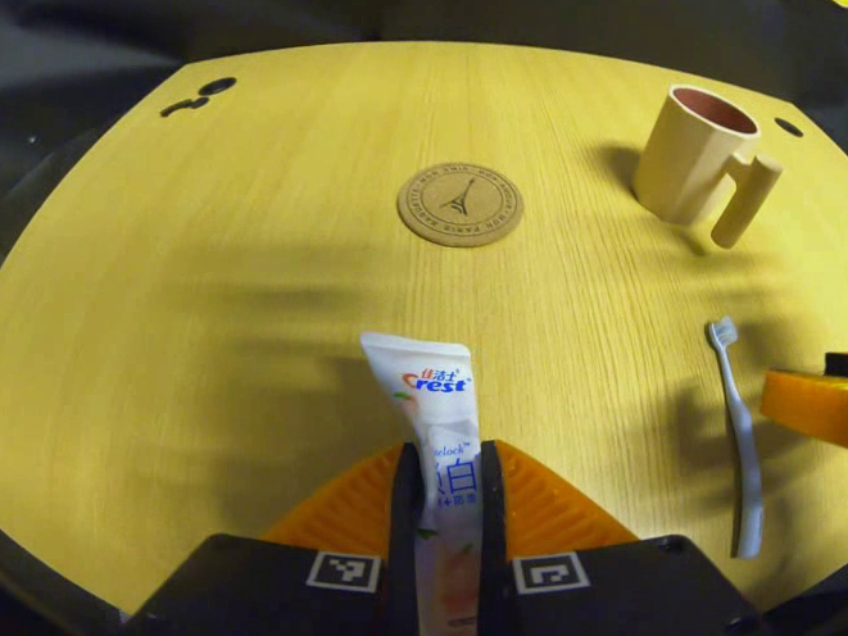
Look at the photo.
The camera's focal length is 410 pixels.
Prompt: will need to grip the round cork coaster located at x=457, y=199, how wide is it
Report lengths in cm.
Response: 9 cm

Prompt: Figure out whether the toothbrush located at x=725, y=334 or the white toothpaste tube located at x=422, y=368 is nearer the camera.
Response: the white toothpaste tube

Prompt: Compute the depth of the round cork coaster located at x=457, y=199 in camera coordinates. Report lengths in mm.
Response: 303 mm

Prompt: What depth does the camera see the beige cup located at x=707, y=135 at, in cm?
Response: 22 cm

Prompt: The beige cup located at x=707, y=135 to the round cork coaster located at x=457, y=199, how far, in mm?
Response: 189 mm

